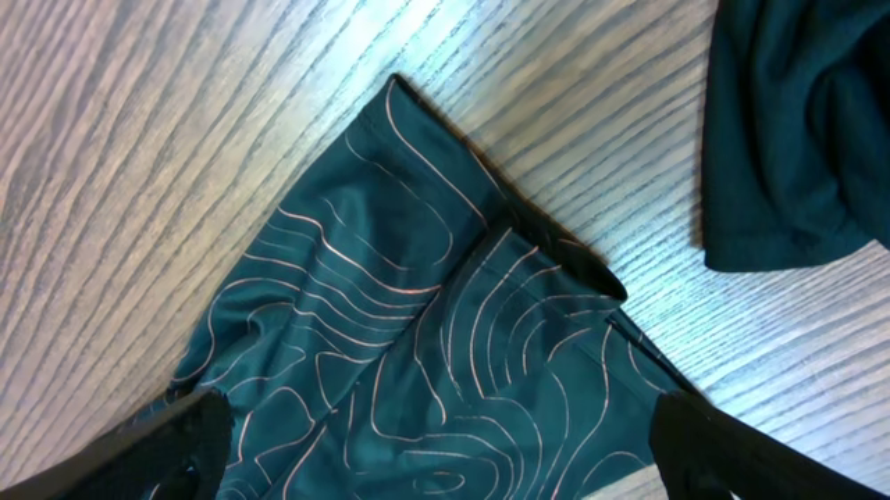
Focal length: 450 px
> I need to know whether the cloth at (x=796, y=154) is less than 20 cm from the hand's fingertips.
(a) Yes
(b) No
(a) Yes
